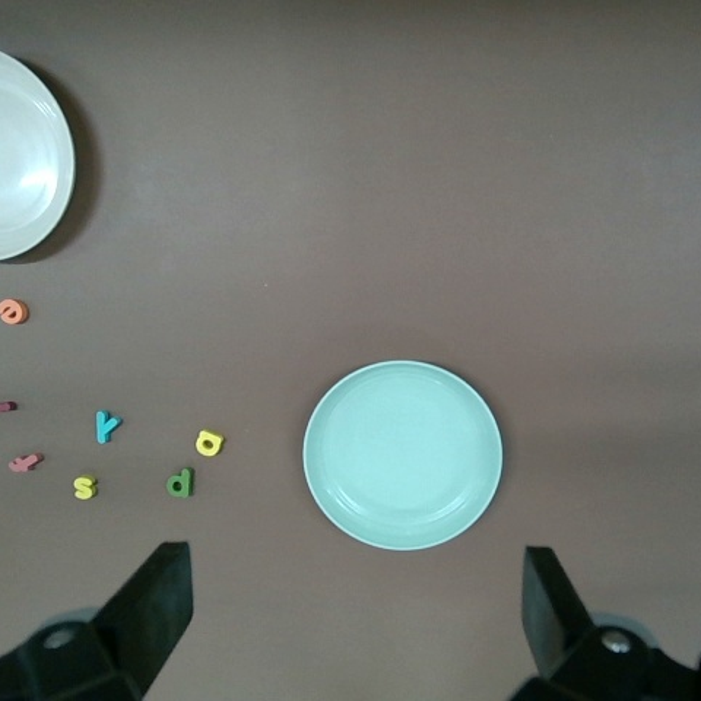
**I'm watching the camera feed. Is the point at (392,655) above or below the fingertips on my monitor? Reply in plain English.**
The point at (392,655) appears below the fingertips in the image.

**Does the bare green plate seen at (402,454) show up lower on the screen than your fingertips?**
No.

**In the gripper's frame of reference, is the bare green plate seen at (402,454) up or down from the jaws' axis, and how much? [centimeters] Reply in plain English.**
Move 9.4 cm down.

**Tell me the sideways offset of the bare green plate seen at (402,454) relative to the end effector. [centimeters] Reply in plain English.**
1.8 cm right, roughly.

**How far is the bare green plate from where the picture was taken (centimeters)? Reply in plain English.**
Close to 58.5 cm.

